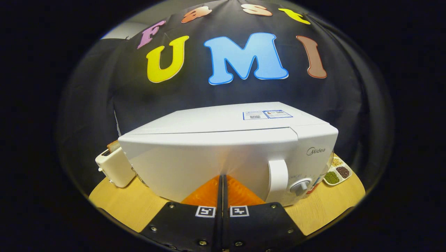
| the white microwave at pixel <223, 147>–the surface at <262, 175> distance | 2.8 in. |
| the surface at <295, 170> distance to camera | 5.0 in. |
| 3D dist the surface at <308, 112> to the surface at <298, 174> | 17.6 in. |
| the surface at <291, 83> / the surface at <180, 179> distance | 21.3 in. |
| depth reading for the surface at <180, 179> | 6.4 in. |
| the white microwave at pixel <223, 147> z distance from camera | 4.7 in. |
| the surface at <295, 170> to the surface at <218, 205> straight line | 4.6 in. |
